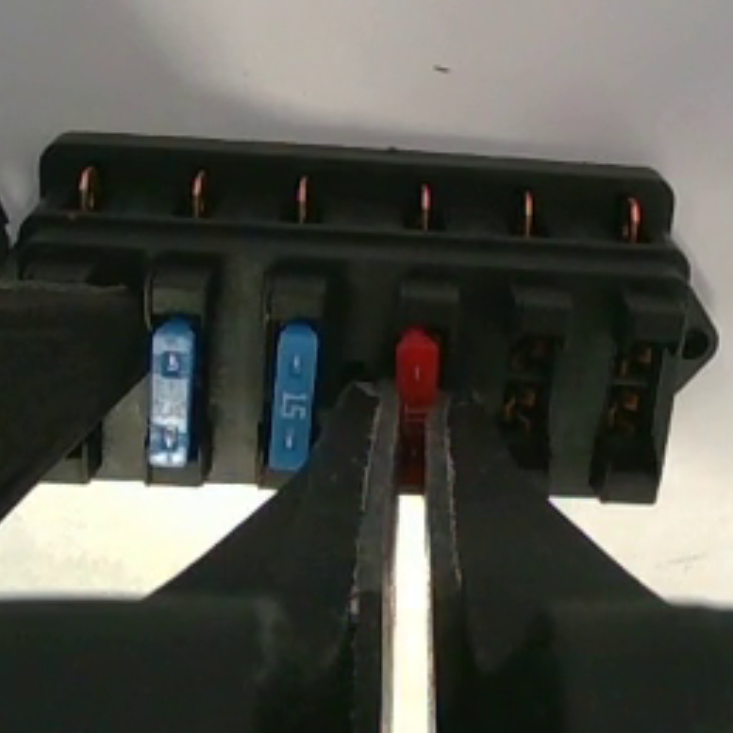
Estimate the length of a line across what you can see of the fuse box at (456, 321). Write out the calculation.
True size ≈ 8.1 cm
Edges: (145, 309), (714, 332)
Size in the image = √((714 − 145)² + (332 − 309)²) = 569 px
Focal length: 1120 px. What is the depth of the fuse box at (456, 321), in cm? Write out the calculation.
Depth = focal length × true size ÷ size in the image = 1120 × 8.1 ÷ 569 = 15.9 cm
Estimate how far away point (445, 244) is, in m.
0.155
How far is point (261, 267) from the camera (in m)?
0.152
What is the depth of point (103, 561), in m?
0.192
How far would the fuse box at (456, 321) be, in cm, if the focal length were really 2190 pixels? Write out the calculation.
Depth = focal length × true size ÷ size in the image = 2190 × 8.1 ÷ 569 = 31.2 cm
